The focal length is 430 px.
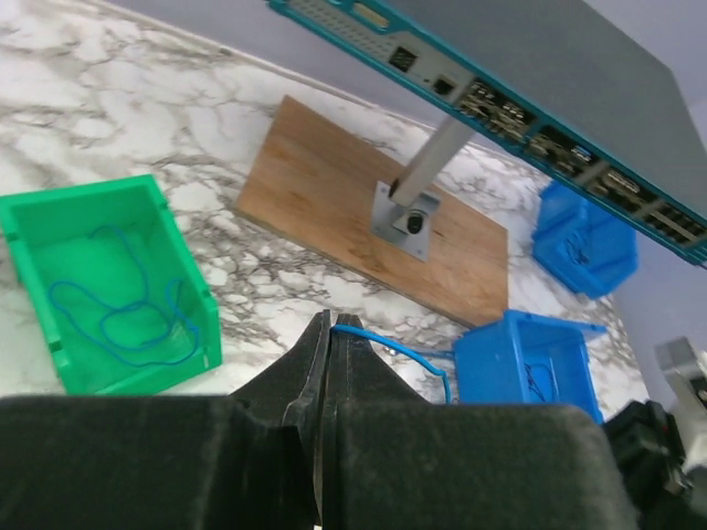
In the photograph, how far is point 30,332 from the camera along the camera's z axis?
0.359 metres

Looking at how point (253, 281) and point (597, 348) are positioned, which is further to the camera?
point (597, 348)

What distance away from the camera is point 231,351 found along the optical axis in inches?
17.36

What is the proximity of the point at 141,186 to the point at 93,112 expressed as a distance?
0.543 ft

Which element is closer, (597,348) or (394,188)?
(394,188)

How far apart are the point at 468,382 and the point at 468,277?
17.0 centimetres

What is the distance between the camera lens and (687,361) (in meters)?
0.286

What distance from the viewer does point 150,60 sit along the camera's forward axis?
0.538 metres

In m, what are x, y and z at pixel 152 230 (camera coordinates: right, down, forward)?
(-0.192, -0.038, 0.407)

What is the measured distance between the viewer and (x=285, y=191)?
0.545 meters

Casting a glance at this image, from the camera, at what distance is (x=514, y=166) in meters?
0.909

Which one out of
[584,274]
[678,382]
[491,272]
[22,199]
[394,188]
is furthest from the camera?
[584,274]

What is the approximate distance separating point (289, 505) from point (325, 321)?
7.4 centimetres

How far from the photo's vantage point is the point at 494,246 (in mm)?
730

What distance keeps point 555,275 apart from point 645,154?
0.476 m

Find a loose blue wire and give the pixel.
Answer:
(123, 315)

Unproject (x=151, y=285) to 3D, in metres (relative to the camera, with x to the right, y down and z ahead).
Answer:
(-0.201, 0.015, 0.424)

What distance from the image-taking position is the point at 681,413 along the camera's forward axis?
0.974 feet
